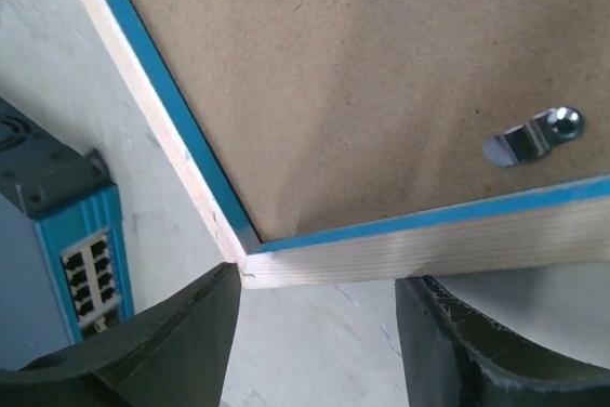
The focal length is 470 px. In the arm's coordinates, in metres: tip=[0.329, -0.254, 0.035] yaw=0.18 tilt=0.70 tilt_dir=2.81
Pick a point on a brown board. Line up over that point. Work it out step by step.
Brown board: pixel (371, 43)
Where the gripper would land: (336, 253)
Offset right in the picture ≈ 0.007 m
Offset up in the picture ≈ 0.068 m
Picture right, in the arm's axes = (cos(yaw), sin(yaw)) = (cos(0.18), sin(0.18)) = (0.984, 0.179)
Picture up, in the arm's axes = (-sin(yaw), cos(yaw)) = (-0.179, 0.984)
Move = offset right × picture right + offset up × picture up = 0.007 × (0.984, 0.179) + 0.068 × (-0.179, 0.984) = (-0.005, 0.068) m
New position = tip + move = (0.329, -0.254) + (-0.005, 0.068) = (0.324, -0.186) m
Length of the move = √((-0.005)² + 0.068²) = 0.068 m
Lined up before moving (within 0.02 m)? 0.068 ≥ 0.02, so no
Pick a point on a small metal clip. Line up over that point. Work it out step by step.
Small metal clip: pixel (521, 146)
Where the gripper would land: (336, 253)
Offset right in the picture ≈ 0.050 m
Offset up in the picture ≈ 0.049 m
Picture right, in the arm's axes = (cos(yaw), sin(yaw)) = (cos(0.18), sin(0.18)) = (0.984, 0.179)
Picture up, in the arm's axes = (-sin(yaw), cos(yaw)) = (-0.179, 0.984)
Move = offset right × picture right + offset up × picture up = 0.050 × (0.984, 0.179) + 0.049 × (-0.179, 0.984) = (0.040, 0.057) m
New position = tip + move = (0.329, -0.254) + (0.040, 0.057) = (0.369, -0.197) m
Length of the move = √(0.040² + 0.057²) = 0.070 m
Lined up before moving (within 0.02 m)? 0.070 ≥ 0.02, so no
